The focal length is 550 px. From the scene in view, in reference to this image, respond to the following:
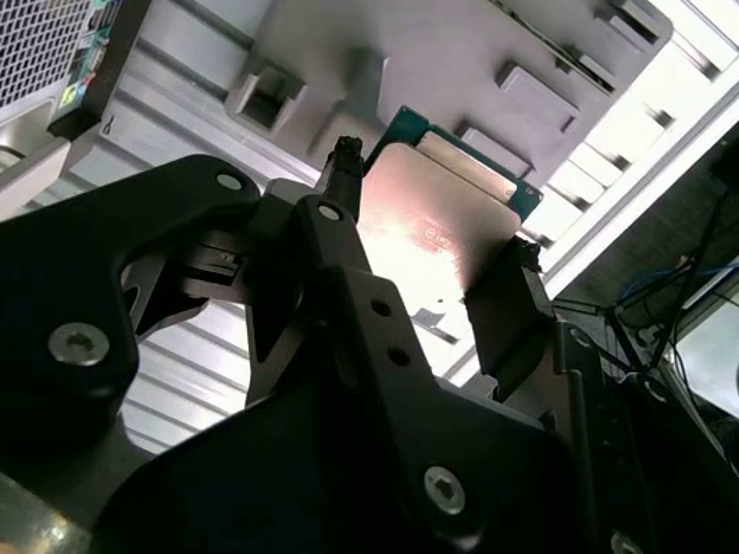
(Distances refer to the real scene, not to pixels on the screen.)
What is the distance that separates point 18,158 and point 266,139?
0.15m

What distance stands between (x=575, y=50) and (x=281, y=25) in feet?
0.61

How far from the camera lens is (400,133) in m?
0.14

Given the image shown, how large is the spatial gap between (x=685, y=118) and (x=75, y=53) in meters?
0.39

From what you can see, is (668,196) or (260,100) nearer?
(260,100)

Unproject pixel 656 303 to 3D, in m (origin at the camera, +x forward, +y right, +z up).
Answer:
(1.385, 0.733, -0.068)

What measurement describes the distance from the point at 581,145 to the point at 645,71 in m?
0.06

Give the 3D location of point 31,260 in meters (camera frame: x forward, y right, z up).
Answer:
(0.071, -0.043, 0.002)

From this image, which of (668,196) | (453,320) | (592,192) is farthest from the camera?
(668,196)

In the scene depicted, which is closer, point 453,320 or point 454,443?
point 454,443

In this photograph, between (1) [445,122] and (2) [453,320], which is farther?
(2) [453,320]

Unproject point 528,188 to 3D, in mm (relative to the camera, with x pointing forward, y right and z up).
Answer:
(141, 41, 23)

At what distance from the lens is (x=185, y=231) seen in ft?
0.30

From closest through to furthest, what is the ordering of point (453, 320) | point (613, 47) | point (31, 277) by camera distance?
point (31, 277) < point (613, 47) < point (453, 320)

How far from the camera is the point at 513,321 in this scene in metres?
0.13

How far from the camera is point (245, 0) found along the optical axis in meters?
0.34

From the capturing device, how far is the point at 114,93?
0.38m

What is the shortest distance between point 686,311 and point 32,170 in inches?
54.86

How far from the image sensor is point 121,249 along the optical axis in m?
0.08

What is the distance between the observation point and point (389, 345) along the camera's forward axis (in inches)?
3.12

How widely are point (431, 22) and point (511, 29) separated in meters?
0.05

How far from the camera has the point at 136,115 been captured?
0.38 metres

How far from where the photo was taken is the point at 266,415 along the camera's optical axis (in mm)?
71
